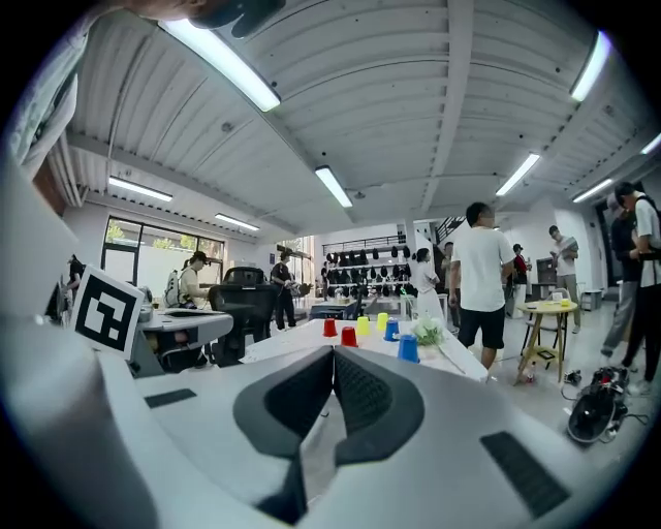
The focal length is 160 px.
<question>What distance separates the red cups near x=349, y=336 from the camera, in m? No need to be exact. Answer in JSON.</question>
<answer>{"answer_m": 0.5}</answer>
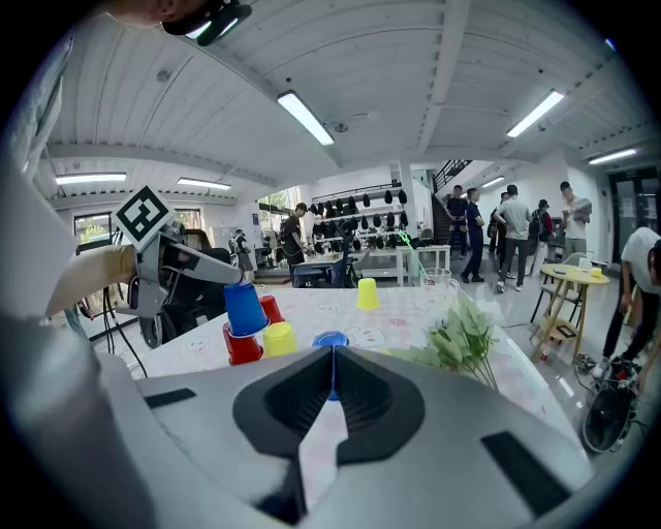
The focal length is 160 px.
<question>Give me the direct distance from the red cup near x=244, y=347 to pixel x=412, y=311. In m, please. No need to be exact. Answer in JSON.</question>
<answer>{"answer_m": 0.4}</answer>
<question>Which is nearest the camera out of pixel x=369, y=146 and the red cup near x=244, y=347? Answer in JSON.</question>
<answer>{"answer": "red cup near x=244, y=347"}</answer>
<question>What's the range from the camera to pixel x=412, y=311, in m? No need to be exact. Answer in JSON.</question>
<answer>{"answer_m": 0.4}</answer>
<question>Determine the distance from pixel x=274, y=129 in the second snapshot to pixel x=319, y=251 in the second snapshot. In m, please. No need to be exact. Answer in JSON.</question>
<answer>{"answer_m": 2.5}</answer>
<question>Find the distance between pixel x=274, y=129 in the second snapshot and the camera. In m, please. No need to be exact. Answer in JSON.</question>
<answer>{"answer_m": 1.9}</answer>
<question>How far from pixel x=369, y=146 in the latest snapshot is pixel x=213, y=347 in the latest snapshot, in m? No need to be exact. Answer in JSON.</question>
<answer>{"answer_m": 3.8}</answer>
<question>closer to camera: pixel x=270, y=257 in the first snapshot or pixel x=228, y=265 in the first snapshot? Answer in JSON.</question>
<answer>{"answer": "pixel x=228, y=265 in the first snapshot"}</answer>
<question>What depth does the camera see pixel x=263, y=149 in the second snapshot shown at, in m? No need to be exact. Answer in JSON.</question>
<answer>{"answer_m": 2.3}</answer>
